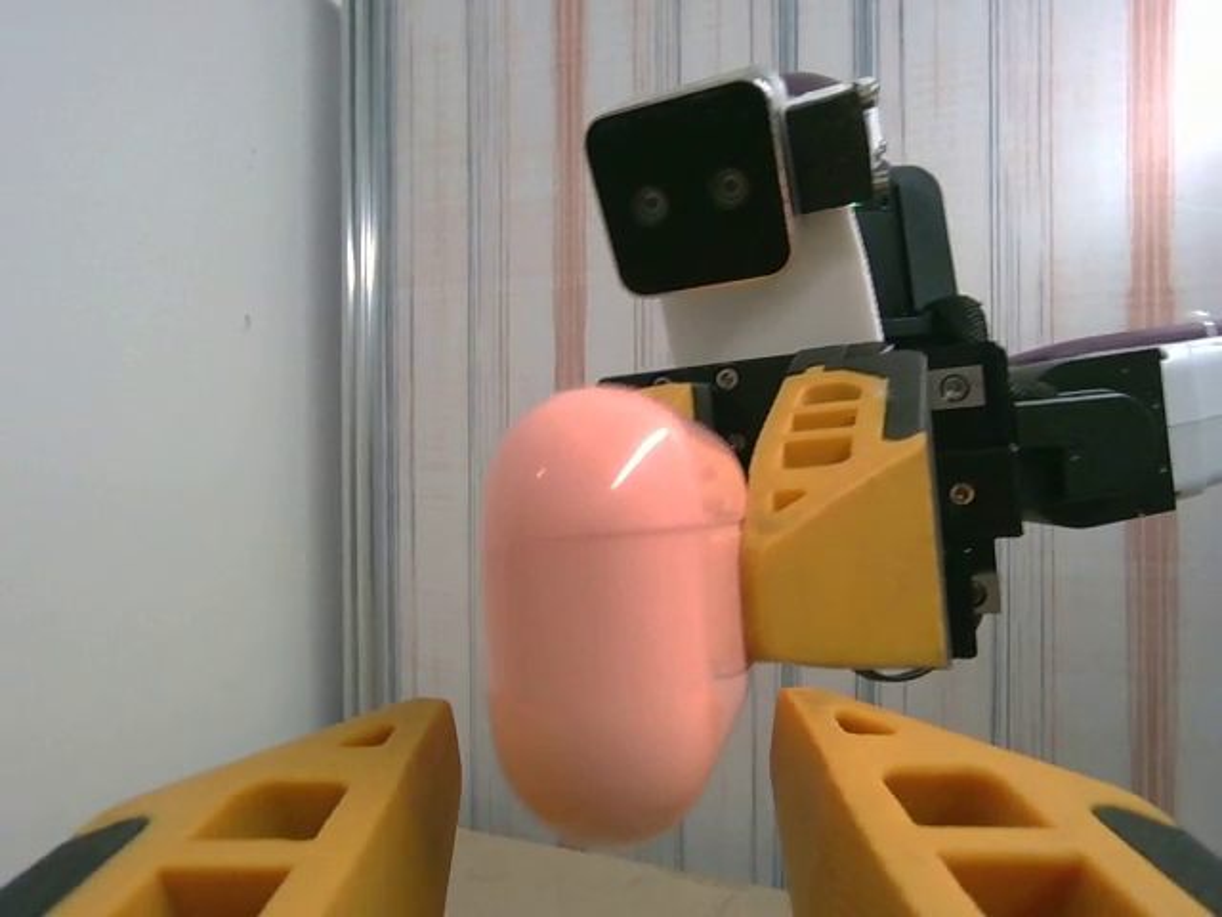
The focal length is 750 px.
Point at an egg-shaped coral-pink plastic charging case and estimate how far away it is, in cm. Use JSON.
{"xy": [613, 497], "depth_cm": 6.5}
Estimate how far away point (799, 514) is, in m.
0.098
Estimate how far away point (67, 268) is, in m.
0.599
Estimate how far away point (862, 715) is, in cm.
8.2
